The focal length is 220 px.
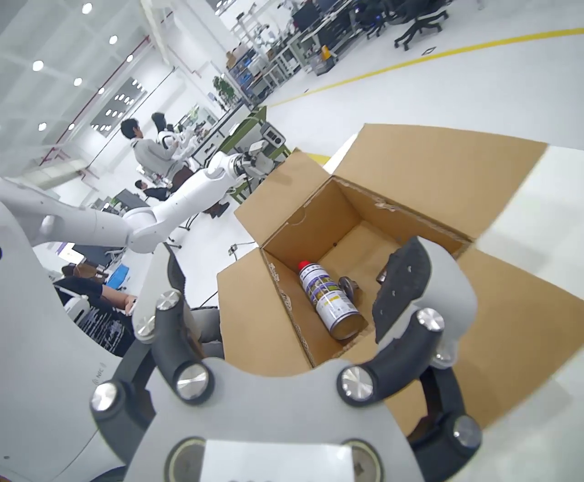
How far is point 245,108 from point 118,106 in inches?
222.04

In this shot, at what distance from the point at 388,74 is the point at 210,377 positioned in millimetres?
3227

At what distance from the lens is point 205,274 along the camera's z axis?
93.68 inches

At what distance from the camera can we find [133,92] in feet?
17.851

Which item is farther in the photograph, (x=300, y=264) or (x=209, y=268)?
(x=209, y=268)

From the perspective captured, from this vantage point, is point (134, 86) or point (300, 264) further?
point (134, 86)

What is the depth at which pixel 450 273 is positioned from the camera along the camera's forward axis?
0.074 meters

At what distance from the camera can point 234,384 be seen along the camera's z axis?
0.192 ft

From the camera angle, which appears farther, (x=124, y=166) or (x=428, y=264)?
(x=124, y=166)

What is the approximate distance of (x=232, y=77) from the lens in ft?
17.323

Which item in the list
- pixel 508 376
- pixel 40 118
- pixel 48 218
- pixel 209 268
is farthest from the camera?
pixel 40 118

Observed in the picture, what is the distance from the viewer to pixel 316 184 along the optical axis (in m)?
0.464

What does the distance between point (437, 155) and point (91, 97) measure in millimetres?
7718

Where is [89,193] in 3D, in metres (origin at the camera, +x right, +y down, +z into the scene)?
(-4.800, -1.099, 5.394)

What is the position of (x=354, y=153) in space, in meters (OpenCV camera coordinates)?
(0.148, -0.166, 0.432)

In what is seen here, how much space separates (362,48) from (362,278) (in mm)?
4701

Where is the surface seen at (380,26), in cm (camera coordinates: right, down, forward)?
(172.3, -358.0, 340.6)

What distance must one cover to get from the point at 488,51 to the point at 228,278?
258.2 cm

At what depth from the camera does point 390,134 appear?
0.369 metres

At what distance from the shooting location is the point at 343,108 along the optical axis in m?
2.608

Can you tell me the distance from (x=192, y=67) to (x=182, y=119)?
4.646 feet

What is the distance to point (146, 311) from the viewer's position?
0.277ft

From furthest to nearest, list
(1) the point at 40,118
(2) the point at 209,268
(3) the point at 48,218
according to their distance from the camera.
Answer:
(1) the point at 40,118
(2) the point at 209,268
(3) the point at 48,218
